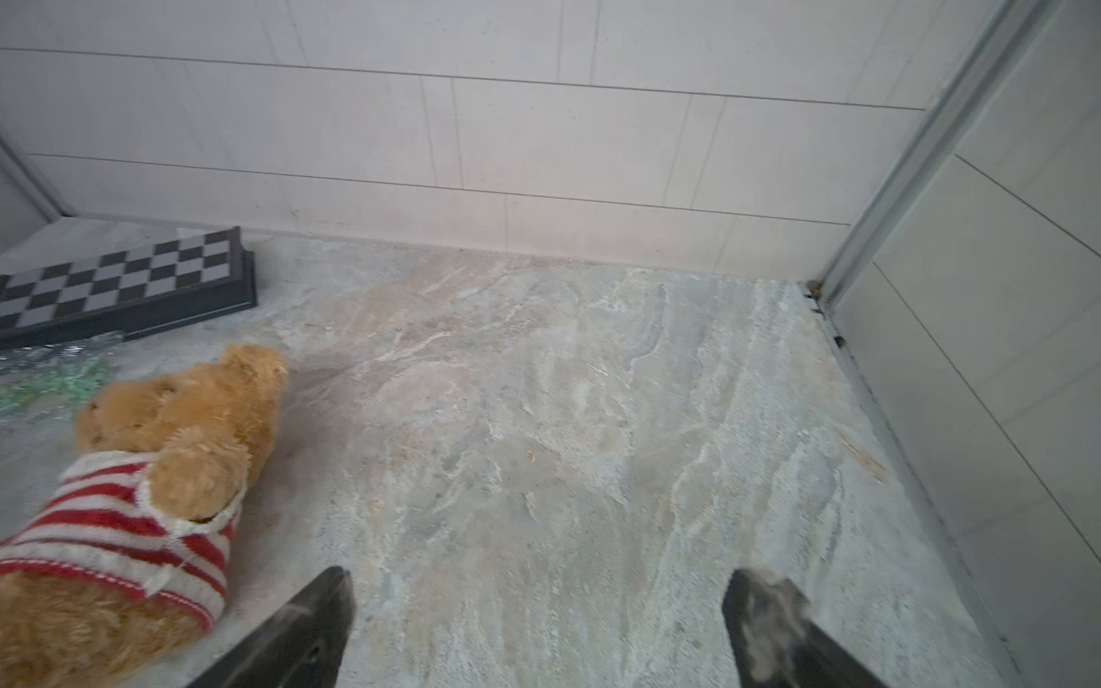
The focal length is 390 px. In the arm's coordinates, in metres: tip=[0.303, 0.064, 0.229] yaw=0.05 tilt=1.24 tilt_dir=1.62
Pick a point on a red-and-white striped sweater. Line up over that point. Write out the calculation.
Red-and-white striped sweater: pixel (97, 536)
Spot straight below the gripper: below the image
Gap right in the image ≈ -0.235 m
Gap up in the image ≈ 0.060 m
Image right, in the arm's axes = (cos(yaw), sin(yaw)) = (cos(0.05), sin(0.05)) = (0.999, 0.050)
Image up, in the arm's axes = (-sin(yaw), cos(yaw)) = (-0.050, 0.999)
Move = gap right · image right + gap up · image up = -0.235 · (0.999, 0.050) + 0.060 · (-0.050, 0.999) = (-0.238, 0.048) m
Goal = tip + move = (0.303, 0.064) + (-0.238, 0.048) = (0.065, 0.112) m
Distance to move = √((-0.238)² + 0.048²) = 0.243 m
Already lined up (within 0.02 m)? 0.243 ≥ 0.02, so no
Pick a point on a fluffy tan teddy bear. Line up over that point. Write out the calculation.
Fluffy tan teddy bear: pixel (112, 569)
Spot straight below the gripper: below the image
Gap right in the image ≈ -0.223 m
Gap up in the image ≈ 0.046 m
Image right, in the arm's axes = (cos(yaw), sin(yaw)) = (cos(0.05), sin(0.05)) = (0.999, 0.050)
Image up, in the arm's axes = (-sin(yaw), cos(yaw)) = (-0.050, 0.999)
Move = gap right · image right + gap up · image up = -0.223 · (0.999, 0.050) + 0.046 · (-0.050, 0.999) = (-0.225, 0.035) m
Goal = tip + move = (0.303, 0.064) + (-0.225, 0.035) = (0.078, 0.099) m
Distance to move = √((-0.225)² + 0.035²) = 0.228 m
Already lined up (within 0.02 m)? 0.228 ≥ 0.02, so no
